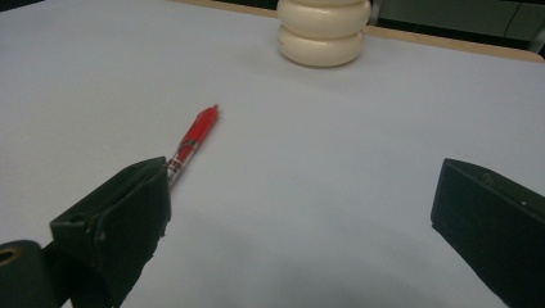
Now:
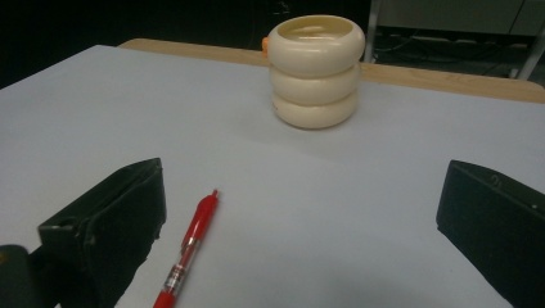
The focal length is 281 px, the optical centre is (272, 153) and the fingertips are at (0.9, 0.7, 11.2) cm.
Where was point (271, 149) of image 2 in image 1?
[274, 80]
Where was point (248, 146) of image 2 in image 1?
[251, 76]
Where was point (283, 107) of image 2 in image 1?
[289, 41]
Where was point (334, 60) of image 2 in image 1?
out of view
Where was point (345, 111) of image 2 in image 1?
[350, 50]
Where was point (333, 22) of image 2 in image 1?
out of view
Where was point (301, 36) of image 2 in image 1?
out of view
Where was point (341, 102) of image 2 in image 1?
[347, 39]
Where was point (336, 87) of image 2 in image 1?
[344, 22]
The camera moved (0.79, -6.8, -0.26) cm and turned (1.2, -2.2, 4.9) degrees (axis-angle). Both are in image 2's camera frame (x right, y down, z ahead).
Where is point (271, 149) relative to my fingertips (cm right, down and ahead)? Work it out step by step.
In image 1: (274, 80)
Lens distortion: small
Without the rotation = (274, 80) rotated by (-1.2, 2.2, -4.9) degrees = (279, 86)
Parallax in y = 86 - 149 = -63 px
Pixels from centre = 86 - 153 = -67 px
Depth = (focal length * move down - pixels from centre * move ahead) / parallax = (281 * (-6.8) - (-67) * (-0.26)) / (-63) = (-1910.8 - 17.42) / (-63) = -1928.22 / (-63) = 30.6 cm
Right of the camera = (x - centre x) * depth / focal length = (271 - 272) * 30.6 / 281 = -0.1 cm
Down from the camera = (y - centre y) * depth / focal length = (149 - 153) * 30.6 / 281 = -0.4 cm
From the fingertips = (right, down, depth) - fingertips = (-0.1, -0.4, 30.6) - (0.9, 0.7, 11.2) = (-1.0, -1.1, 19.4) cm
Between the fingers? no
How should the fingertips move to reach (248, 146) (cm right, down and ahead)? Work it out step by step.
In image 1: (251, 76)
Lens distortion: small
Without the rotation = (251, 76) rotated by (-1.2, 2.2, -4.9) degrees = (256, 84)
Parallax in y = 84 - 146 = -62 px
Pixels from centre = 84 - 153 = -69 px
Depth = (focal length * move down - pixels from centre * move ahead) / parallax = (281 * (-6.8) - (-69) * (-0.26)) / (-62) = (-1910.8 - 17.94) / (-62) = -1928.74 / (-62) = 31.1 cm
Right of the camera = (x - centre x) * depth / focal length = (248 - 272) * 31.1 / 281 = -2.7 cm
Down from the camera = (y - centre y) * depth / focal length = (146 - 153) * 31.1 / 281 = -0.8 cm
From the fingertips = (right, down, depth) - fingertips = (-2.7, -0.8, 31.1) - (0.9, 0.7, 11.2) = (-3.6, -1.5, 19.9) cm
Between the fingers? no
